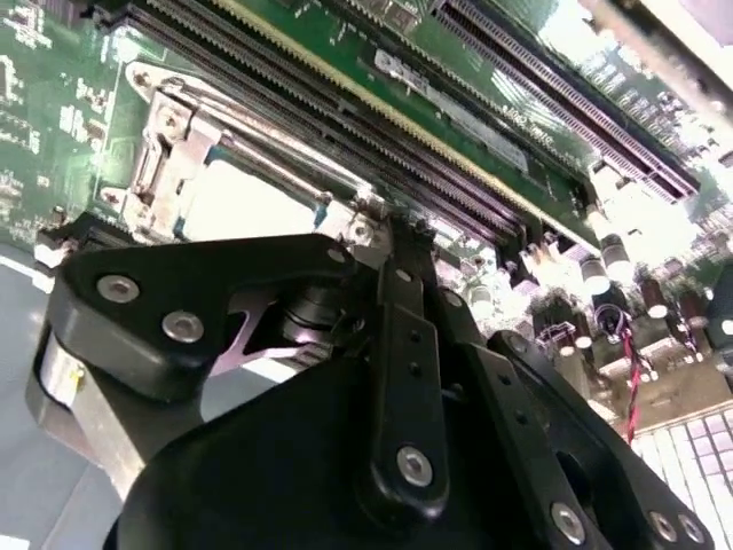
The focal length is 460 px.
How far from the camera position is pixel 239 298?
0.089m

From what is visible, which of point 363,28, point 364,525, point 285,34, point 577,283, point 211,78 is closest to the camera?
point 364,525

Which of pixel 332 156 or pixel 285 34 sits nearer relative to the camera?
pixel 285 34

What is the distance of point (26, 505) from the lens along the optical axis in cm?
16.0

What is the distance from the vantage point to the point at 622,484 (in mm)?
83

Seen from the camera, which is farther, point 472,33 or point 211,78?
point 211,78

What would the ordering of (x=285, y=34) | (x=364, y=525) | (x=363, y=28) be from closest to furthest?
1. (x=364, y=525)
2. (x=285, y=34)
3. (x=363, y=28)

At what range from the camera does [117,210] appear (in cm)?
17.6

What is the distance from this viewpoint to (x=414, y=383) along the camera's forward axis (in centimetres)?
7.8

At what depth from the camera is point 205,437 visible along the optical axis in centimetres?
6.1

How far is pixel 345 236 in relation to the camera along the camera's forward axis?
160 millimetres

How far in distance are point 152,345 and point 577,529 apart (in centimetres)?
6.7

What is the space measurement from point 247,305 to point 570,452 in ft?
0.242

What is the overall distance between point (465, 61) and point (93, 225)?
0.152 meters

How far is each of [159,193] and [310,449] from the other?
0.123 meters

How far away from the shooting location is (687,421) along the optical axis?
0.522 feet

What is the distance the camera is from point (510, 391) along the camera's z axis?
87mm

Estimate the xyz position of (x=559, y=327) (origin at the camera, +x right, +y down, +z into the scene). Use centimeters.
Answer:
(7.5, 2.1, 17.5)

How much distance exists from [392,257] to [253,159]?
0.056 m

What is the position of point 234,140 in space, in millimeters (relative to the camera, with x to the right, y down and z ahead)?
(-40, -41, 140)

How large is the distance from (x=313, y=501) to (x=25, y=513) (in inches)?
6.29

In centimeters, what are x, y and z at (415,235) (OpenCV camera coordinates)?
(1.6, -1.2, 14.8)
